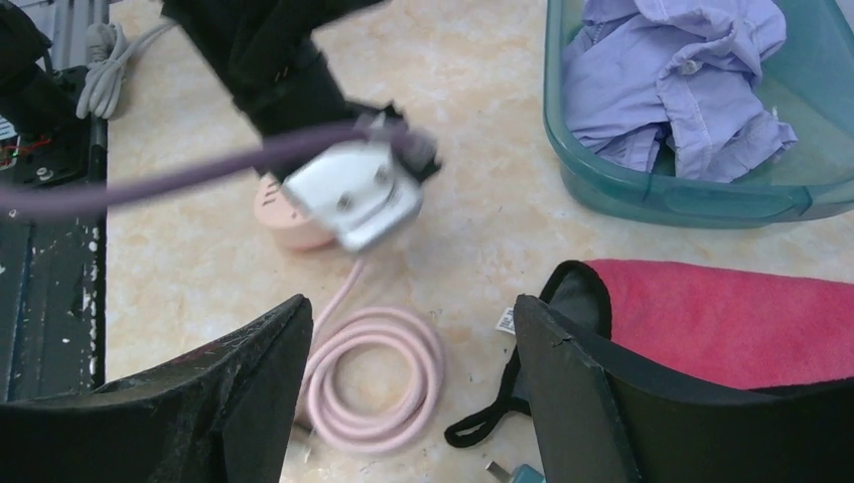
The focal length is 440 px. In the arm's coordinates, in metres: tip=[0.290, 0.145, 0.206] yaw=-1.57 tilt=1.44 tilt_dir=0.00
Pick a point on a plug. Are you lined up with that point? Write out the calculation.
Plug: pixel (300, 235)
Where the gripper would land, going straight down: (432, 418)
Error right in the picture ≈ -0.107 m
Error up in the picture ≈ 0.139 m
Picture right, in the arm's axes = (cos(yaw), sin(yaw)) = (cos(-1.57), sin(-1.57)) = (0.001, -1.000)
Picture up, in the arm's axes = (-sin(yaw), cos(yaw)) = (1.000, 0.001)
Move = error right * picture right + error up * picture up = -0.107 * (0.001, -1.000) + 0.139 * (1.000, 0.001) = (0.139, 0.107) m
Goal = tip + move = (0.290, 0.145) + (0.139, 0.107) = (0.429, 0.252) m
Length of the move = sqrt(0.139^2 + 0.107^2) = 0.175 m
Lined up (within 0.02 m)? 0.175 >= 0.02, so no
